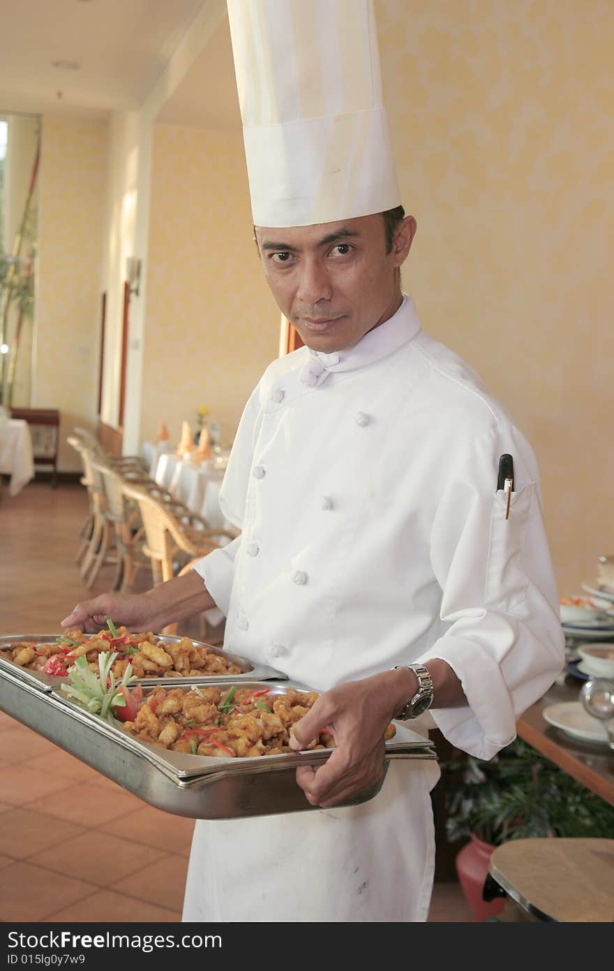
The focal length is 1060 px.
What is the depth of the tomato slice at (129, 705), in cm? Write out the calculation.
Endpoints: (135, 686), (123, 723)
Actual size ≈ 4.2 cm
Size in the image = √((135 - 123)² + (723 - 686)²) = 39 px
Distance = focal length · actual size / size in the image = 1060 · 4.2 / 39 = 114.2 cm
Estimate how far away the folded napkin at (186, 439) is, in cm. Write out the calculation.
Endpoints: (188, 422), (180, 457)
Actual size ≈ 24.0 cm
Size in the image = √((188 - 180)² + (457 - 422)²) = 36 px
Distance = focal length · actual size / size in the image = 1060 · 24.0 / 36 = 706.7 cm
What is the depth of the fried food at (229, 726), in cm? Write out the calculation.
Endpoints: (117, 714), (305, 714)
Actual size ≈ 20.0 cm
Size in the image = 305 - 117 = 188 px
Distance = focal length · actual size / size in the image = 1060 · 20.0 / 188 = 112.8 cm
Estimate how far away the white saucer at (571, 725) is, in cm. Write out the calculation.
Endpoints: (547, 705), (607, 745)
Actual size ≈ 13.7 cm
Size in the image = √((607 - 547)² + (745 - 705)²) = 72 px
Distance = focal length · actual size / size in the image = 1060 · 13.7 / 72 = 201.7 cm
